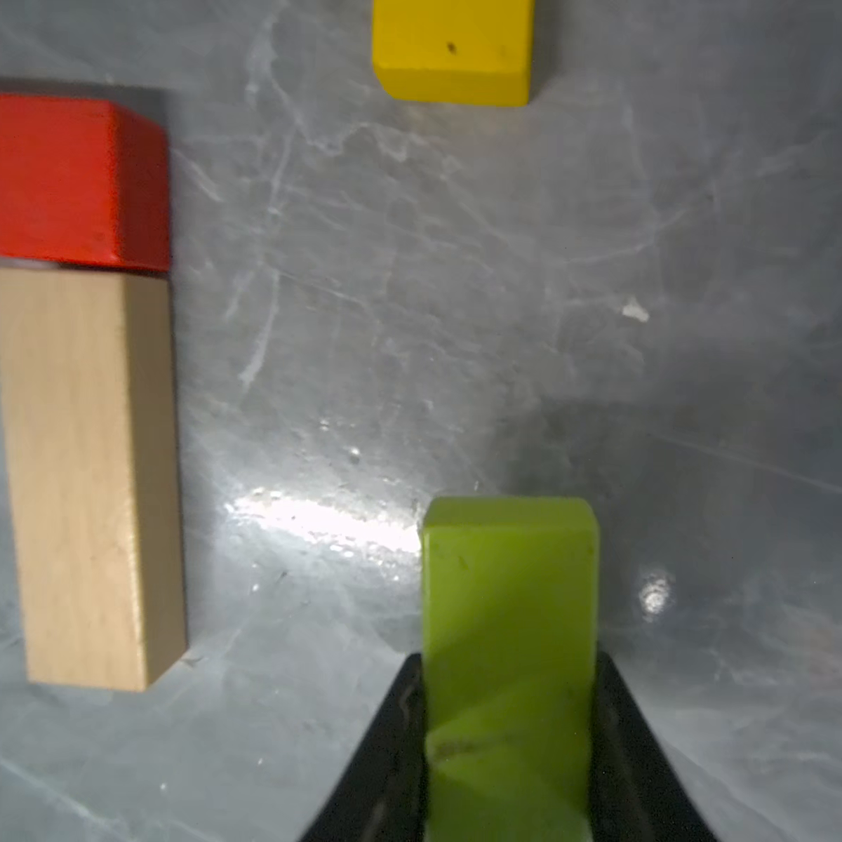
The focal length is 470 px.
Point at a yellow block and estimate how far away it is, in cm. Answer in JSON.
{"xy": [448, 48], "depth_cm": 8.7}
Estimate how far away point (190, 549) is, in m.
0.12
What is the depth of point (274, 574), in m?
0.12
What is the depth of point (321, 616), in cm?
12.1
